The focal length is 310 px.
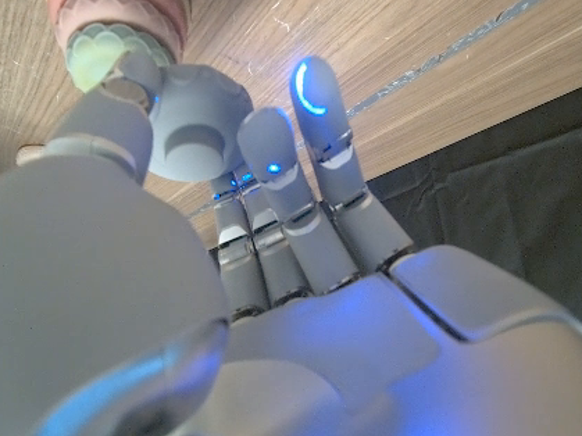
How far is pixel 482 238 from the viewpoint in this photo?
0.520 metres

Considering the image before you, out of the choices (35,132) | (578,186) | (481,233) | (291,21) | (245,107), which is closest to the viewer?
(245,107)

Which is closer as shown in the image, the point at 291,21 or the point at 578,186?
the point at 291,21

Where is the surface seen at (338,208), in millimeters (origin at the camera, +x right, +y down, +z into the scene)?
(18, -3, 119)

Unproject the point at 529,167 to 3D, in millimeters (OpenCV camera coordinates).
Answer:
(369, -71, 490)

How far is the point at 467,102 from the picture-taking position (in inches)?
17.52

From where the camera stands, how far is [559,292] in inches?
17.53

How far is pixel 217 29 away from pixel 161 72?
6.80 inches

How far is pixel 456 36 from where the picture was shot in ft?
1.056

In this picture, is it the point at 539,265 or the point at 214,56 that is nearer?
the point at 214,56

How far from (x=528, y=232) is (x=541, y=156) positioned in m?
0.109

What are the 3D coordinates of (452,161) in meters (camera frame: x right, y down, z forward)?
(0.290, -0.092, 0.569)

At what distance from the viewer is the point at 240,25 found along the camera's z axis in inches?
10.48

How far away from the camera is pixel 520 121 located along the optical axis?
506mm

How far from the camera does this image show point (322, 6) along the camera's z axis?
0.262 m

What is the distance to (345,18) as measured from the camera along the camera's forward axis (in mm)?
278

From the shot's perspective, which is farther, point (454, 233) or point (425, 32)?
point (454, 233)

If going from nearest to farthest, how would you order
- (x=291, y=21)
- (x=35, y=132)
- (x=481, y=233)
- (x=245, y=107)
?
(x=245, y=107)
(x=291, y=21)
(x=35, y=132)
(x=481, y=233)

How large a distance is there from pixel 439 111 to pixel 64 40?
0.445 metres

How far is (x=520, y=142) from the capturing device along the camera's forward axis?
50.2cm

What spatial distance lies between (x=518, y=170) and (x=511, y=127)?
6.8cm

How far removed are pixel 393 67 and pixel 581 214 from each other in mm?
339

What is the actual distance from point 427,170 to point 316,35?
0.394 metres
